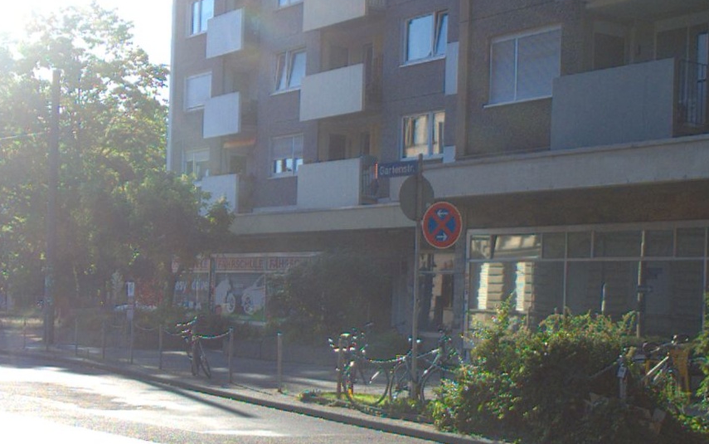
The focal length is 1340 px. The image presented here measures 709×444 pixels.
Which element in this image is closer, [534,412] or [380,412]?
[534,412]

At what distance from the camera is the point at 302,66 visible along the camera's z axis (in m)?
45.8

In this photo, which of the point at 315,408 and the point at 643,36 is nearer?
the point at 315,408

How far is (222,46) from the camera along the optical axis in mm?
48122

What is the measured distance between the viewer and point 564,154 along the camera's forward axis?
79.2ft

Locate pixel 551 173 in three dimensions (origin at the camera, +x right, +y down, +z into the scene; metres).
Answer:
(3.58, -0.83, 24.42)

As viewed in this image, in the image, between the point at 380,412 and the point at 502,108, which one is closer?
the point at 380,412

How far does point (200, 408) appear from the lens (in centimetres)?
1929

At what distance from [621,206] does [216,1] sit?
1118 inches

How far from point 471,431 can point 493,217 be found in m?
12.2

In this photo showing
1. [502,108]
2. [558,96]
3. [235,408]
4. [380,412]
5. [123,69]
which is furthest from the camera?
[123,69]

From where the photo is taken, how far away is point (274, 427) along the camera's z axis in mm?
16867

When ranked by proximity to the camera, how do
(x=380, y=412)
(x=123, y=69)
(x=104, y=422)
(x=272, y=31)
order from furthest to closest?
(x=123, y=69) → (x=272, y=31) → (x=380, y=412) → (x=104, y=422)

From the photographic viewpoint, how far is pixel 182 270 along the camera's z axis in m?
43.6

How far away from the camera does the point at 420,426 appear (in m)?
16.7

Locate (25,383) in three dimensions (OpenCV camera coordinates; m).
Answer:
(-5.95, 2.76, 23.95)

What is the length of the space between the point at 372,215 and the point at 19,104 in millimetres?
32192

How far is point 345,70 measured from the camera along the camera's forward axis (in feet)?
136

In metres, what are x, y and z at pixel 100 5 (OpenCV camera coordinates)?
(-13.35, -10.83, 70.74)

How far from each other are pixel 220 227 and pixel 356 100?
20.7ft

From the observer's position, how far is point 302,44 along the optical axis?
45140mm

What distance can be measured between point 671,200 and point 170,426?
11.3m

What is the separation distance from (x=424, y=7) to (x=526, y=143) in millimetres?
13174
